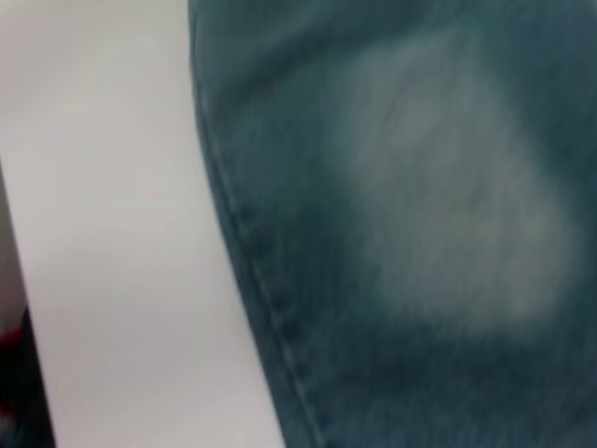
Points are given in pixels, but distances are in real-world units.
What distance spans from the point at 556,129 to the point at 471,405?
0.436 ft

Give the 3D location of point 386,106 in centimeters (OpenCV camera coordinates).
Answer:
(4.4, -5.9, 33.0)

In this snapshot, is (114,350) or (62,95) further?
(62,95)

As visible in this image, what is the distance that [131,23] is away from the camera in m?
0.413

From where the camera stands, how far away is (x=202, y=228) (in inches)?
12.71

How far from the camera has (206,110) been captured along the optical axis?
13.91 inches

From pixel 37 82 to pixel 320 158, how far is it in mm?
198

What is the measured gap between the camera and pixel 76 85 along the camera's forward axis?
39.6cm

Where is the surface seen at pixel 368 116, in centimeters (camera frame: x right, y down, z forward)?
(3.5, -5.4, 32.9)

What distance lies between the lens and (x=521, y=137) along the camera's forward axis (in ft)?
1.011

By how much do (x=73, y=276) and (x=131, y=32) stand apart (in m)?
0.169

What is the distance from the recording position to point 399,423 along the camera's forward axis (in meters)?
0.263

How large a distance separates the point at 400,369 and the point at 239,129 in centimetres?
14.9

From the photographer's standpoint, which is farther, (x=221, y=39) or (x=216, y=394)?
(x=221, y=39)

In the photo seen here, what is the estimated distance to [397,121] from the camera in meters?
0.325

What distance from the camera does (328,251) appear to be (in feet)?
0.985

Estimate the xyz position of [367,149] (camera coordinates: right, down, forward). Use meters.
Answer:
(0.033, -0.036, 0.321)

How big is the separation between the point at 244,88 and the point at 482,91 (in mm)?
123

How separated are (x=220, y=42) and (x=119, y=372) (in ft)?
0.619

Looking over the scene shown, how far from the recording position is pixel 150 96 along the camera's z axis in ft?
1.237

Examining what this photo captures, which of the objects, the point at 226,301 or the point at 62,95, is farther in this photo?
the point at 62,95
